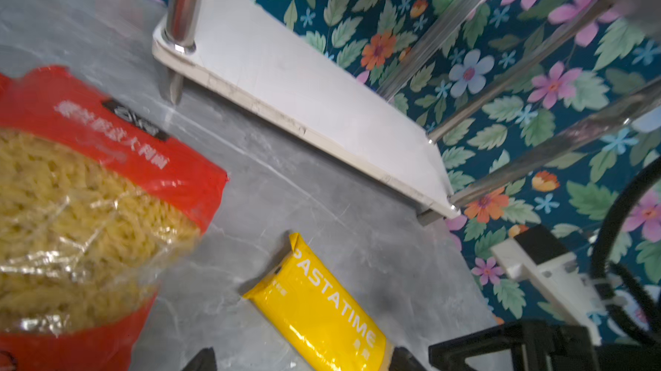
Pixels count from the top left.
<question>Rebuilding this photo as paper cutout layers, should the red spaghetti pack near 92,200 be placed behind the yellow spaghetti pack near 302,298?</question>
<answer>no</answer>
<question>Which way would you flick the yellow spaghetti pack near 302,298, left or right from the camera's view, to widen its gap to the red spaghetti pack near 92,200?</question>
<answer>right</answer>
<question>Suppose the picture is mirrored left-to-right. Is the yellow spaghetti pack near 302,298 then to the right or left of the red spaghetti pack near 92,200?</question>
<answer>left</answer>
